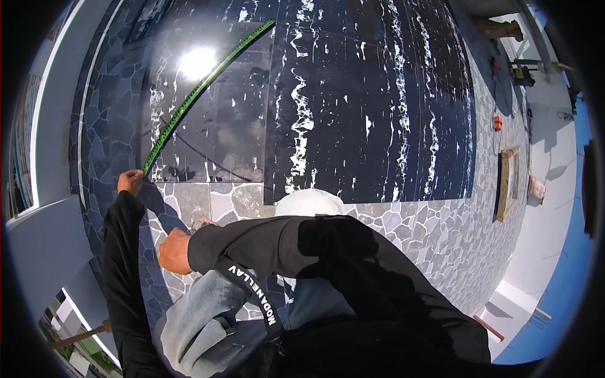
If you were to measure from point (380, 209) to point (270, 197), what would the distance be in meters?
0.408

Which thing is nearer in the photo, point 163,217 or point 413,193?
point 163,217

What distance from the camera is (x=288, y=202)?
0.348m

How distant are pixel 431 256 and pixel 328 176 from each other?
31.58 inches

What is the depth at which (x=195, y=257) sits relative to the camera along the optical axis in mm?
254

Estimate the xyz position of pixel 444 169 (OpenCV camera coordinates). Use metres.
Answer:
(0.681, -0.096, 0.741)

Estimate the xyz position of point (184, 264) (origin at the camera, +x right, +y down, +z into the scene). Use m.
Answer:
(-0.188, 0.120, 0.257)

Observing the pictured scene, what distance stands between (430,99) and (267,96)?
697 millimetres

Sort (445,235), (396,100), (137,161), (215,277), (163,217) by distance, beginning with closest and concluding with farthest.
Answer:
(215,277) < (137,161) < (163,217) < (396,100) < (445,235)

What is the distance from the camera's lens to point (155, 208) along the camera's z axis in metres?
0.501

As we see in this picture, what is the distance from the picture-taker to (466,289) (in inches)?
48.96

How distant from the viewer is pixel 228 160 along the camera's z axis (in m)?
0.526

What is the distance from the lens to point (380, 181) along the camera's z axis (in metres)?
0.656

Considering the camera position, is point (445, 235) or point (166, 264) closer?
point (166, 264)

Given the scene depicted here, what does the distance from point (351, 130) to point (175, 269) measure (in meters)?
0.598

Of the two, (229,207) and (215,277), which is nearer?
(215,277)

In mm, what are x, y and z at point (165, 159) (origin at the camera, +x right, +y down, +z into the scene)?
(-401, -91, 473)

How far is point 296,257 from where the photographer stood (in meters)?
0.255

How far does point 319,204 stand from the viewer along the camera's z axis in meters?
0.341

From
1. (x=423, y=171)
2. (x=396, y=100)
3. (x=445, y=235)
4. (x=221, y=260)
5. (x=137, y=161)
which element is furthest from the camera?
(x=445, y=235)

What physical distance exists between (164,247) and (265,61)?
1.796 feet

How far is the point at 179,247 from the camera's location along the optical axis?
0.268 m

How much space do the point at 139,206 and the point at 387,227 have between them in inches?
33.15
